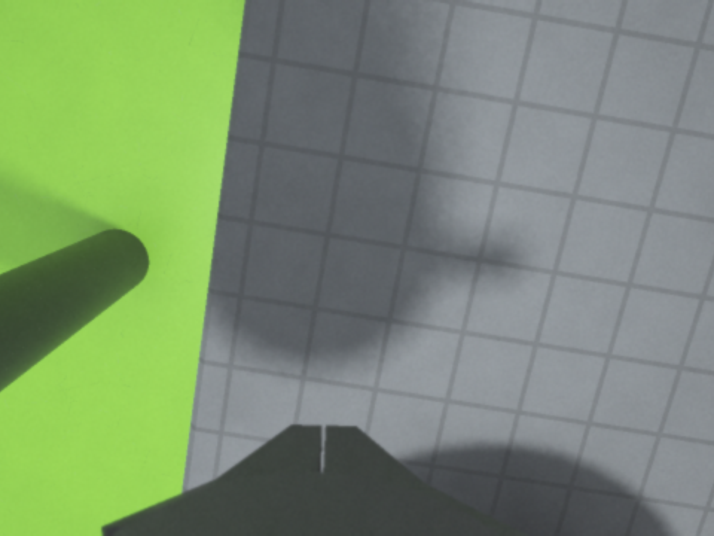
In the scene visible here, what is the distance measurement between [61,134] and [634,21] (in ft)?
2.595

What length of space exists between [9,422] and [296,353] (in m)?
0.888

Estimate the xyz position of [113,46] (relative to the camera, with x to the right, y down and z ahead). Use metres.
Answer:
(-0.320, -0.290, 0.755)

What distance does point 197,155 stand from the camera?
79.0cm

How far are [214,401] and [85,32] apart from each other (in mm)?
748

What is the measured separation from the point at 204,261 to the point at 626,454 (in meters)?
0.714

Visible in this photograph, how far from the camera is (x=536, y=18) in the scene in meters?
0.147

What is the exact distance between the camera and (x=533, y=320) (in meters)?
0.164

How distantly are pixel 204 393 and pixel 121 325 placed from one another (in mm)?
737

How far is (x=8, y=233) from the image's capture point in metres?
0.799

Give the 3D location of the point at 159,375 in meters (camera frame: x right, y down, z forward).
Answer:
(-0.292, 0.160, 0.856)

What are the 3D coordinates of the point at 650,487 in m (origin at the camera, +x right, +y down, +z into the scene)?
(0.086, 0.064, 0.177)

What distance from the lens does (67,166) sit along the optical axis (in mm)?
784

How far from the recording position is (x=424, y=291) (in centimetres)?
16.1

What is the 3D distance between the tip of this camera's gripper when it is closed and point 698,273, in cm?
11.4

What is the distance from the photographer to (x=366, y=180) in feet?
0.504

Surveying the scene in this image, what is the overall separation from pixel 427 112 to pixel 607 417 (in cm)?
10.0

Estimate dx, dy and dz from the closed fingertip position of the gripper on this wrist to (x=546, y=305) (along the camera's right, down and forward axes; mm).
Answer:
(58, -28, 45)

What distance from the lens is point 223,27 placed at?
2.484 ft

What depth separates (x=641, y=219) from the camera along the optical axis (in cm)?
16.0
